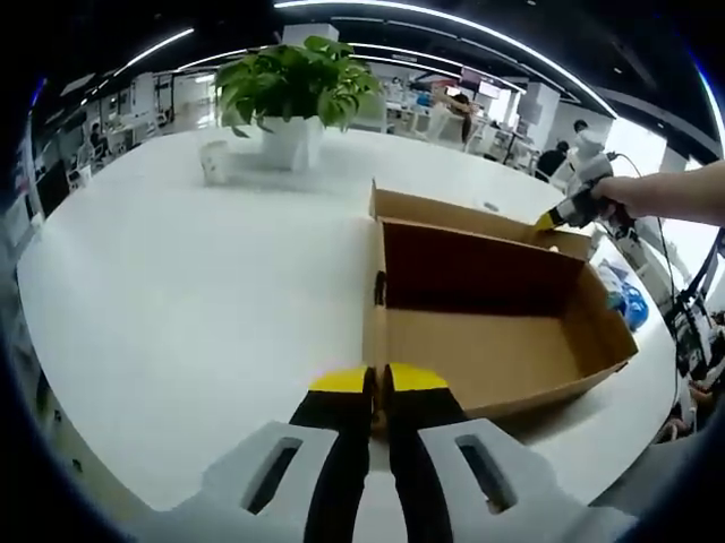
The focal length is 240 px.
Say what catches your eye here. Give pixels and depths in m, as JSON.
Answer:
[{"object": "box", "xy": [487, 339], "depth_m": 0.216}]

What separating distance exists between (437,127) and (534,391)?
2.274m

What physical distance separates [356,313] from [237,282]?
14.0 cm

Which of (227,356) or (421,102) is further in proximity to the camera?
(421,102)

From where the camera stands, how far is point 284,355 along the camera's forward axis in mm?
189

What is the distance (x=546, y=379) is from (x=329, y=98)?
0.501 m

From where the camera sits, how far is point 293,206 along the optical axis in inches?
14.72

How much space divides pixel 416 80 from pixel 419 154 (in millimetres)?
6048

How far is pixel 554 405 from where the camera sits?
0.529ft

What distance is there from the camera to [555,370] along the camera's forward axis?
18.9 centimetres

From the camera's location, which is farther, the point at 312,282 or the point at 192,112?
the point at 192,112

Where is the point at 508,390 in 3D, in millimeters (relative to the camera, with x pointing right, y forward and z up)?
(126, 173, -121)

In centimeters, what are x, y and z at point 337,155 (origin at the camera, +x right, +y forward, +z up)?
(-9.7, 60.8, 29.0)

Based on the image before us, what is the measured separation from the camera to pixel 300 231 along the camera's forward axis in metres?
0.327

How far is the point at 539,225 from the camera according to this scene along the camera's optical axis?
326 mm

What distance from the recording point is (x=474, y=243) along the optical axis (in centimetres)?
20.9

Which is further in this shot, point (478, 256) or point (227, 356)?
point (478, 256)

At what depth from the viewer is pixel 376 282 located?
0.151m
